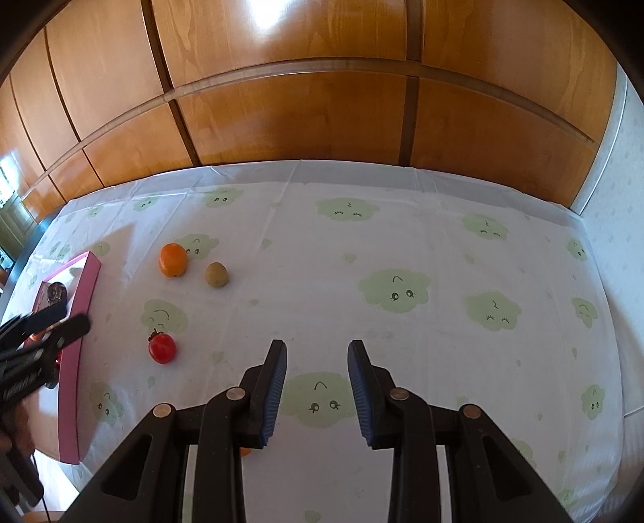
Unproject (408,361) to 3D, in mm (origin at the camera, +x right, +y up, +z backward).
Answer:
(75, -66, -186)

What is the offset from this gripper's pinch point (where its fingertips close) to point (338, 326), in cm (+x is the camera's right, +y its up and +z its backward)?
(1.7, -0.3, -8.0)

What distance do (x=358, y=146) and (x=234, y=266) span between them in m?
0.264

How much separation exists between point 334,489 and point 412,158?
0.425 meters

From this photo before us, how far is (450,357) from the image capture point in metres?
0.183

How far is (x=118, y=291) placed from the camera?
247mm

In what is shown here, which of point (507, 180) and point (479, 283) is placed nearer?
point (479, 283)

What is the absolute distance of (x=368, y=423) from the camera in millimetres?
70

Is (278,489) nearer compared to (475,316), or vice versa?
(278,489)

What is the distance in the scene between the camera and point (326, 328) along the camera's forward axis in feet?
0.685

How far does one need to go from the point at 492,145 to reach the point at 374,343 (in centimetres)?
35.2

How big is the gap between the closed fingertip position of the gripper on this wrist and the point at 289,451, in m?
0.097

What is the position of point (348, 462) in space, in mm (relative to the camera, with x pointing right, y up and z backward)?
(23, -134, -145)

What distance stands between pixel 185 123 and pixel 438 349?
0.510m

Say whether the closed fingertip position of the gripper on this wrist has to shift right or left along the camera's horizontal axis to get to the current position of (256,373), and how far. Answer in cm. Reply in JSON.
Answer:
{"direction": "left", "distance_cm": 2.6}

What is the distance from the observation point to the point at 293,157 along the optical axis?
14.90 inches

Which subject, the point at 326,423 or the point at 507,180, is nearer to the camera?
the point at 326,423

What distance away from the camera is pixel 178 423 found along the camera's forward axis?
2.50 inches

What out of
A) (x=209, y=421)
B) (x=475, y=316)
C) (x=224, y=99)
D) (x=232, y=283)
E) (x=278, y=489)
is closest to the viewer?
(x=209, y=421)

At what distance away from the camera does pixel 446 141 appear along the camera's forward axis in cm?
29.3

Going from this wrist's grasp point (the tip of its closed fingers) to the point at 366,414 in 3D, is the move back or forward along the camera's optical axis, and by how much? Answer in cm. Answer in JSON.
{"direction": "back", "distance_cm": 5.4}

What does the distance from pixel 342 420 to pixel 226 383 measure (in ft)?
0.328

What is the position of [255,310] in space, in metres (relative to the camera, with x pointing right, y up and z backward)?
(-0.057, -0.027, -0.224)

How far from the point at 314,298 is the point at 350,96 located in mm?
285

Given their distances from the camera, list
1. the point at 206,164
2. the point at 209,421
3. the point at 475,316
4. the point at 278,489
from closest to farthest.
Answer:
the point at 209,421, the point at 278,489, the point at 475,316, the point at 206,164

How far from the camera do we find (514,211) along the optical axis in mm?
276

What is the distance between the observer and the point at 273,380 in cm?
8.9
